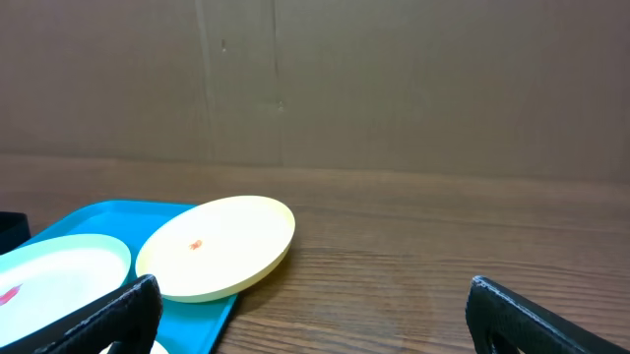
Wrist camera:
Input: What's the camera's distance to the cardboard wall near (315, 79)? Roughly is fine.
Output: Roughly 58 centimeters from the viewpoint.
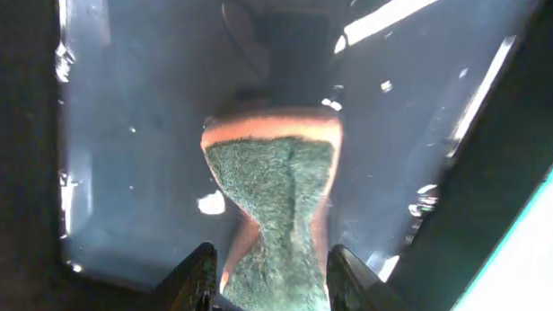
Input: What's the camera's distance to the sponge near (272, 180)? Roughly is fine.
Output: Roughly 10 centimeters from the viewpoint.
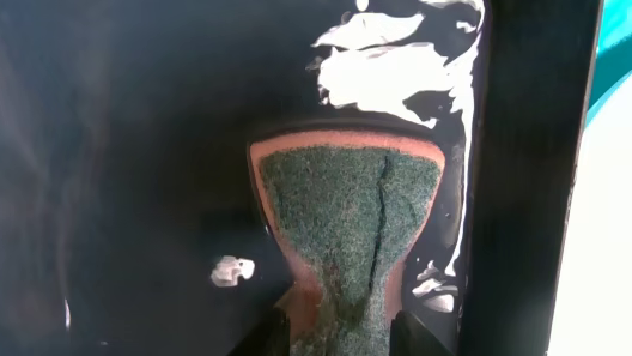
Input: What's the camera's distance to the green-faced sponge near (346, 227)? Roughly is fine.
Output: Roughly 9 centimeters from the viewpoint.
